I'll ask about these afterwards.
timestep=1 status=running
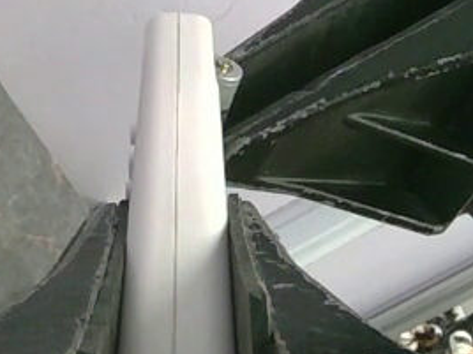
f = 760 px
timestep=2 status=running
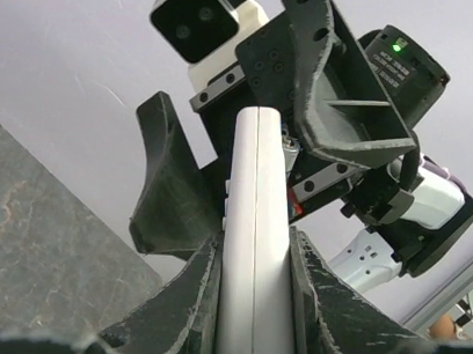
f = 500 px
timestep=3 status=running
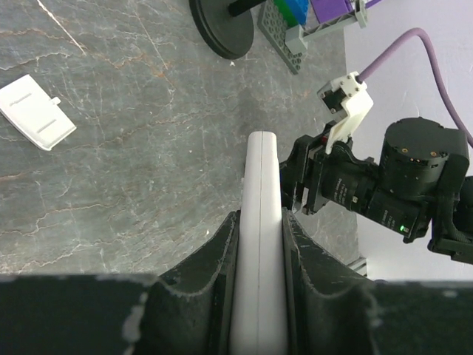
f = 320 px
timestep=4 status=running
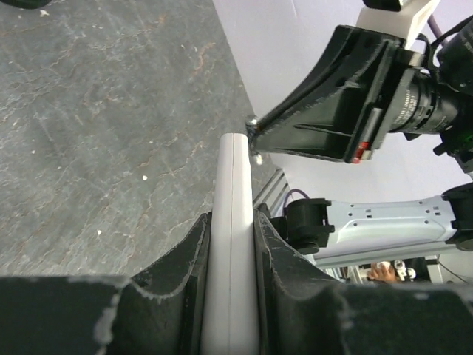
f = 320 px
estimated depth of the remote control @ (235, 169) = 14.8 cm
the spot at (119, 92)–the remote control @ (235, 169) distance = 30.3 cm
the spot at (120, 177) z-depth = 36.2 cm
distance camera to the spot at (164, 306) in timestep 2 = 9.2 cm
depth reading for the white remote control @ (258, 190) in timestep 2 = 13.8 cm
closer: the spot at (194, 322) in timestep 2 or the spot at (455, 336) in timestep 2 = the spot at (194, 322) in timestep 2
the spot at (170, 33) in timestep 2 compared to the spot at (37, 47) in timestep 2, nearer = the spot at (170, 33) in timestep 2
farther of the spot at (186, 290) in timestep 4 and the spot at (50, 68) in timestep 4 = the spot at (50, 68) in timestep 4
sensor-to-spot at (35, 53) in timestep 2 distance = 88.2 cm
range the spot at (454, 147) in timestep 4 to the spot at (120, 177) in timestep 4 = 35.4 cm
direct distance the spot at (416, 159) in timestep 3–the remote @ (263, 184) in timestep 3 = 17.1 cm
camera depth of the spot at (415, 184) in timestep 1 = 22.0 cm
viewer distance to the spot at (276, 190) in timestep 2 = 13.9 cm
